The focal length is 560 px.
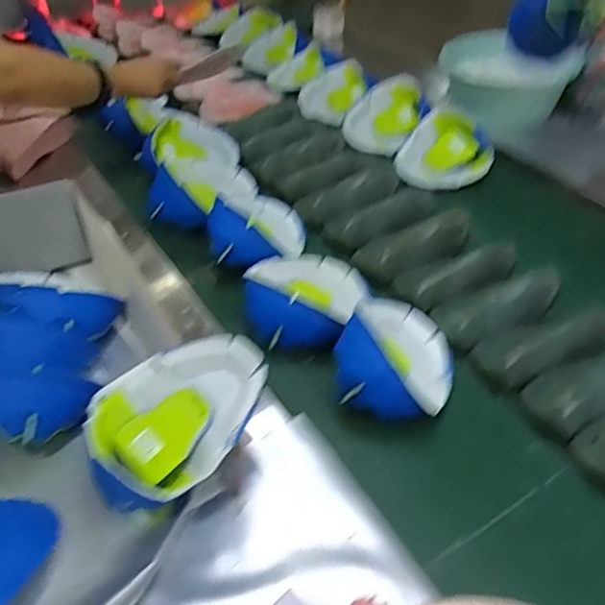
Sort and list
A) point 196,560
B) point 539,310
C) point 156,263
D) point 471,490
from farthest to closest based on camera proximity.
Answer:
point 156,263
point 539,310
point 471,490
point 196,560

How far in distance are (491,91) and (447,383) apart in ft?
3.204

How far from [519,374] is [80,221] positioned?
0.717 m

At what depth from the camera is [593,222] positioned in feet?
3.379

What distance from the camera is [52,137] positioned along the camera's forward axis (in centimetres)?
121.5

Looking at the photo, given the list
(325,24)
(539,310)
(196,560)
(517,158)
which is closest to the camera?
(196,560)

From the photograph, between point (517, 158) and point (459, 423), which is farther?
point (517, 158)

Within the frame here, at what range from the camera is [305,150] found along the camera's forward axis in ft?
3.805

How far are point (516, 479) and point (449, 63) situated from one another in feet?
3.714

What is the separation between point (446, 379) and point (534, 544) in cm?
22.8

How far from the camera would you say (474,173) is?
3.845ft

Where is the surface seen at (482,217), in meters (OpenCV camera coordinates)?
(0.347, -0.164, 1.078)

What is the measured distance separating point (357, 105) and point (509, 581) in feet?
3.520

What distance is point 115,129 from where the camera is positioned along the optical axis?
4.279 ft

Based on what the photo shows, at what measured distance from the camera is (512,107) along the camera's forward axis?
1.403m

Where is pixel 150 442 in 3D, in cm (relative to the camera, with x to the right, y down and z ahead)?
(-16.6, 15.2, 60.9)

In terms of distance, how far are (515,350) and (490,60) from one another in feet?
3.077

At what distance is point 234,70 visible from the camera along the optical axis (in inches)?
57.58

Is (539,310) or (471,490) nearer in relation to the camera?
(471,490)

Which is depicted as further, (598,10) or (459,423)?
(598,10)

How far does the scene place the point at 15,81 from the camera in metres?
0.910

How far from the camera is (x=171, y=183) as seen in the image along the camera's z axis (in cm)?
102.4

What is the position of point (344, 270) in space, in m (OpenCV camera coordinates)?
(0.070, -0.054, 0.940)
